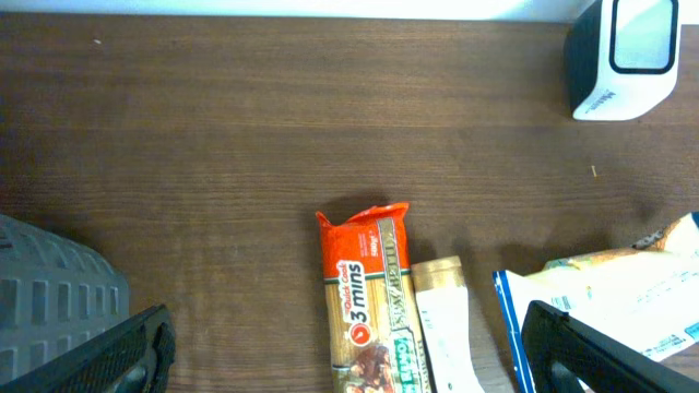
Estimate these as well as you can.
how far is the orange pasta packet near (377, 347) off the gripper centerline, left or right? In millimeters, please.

right 24 mm

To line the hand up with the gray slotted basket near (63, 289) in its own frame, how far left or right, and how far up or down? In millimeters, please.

left 193 mm, down 88 mm

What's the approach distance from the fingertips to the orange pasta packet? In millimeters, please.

151 mm

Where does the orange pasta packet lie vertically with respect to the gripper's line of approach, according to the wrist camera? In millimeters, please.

down 185 mm

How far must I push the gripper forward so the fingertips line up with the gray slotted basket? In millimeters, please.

114 mm

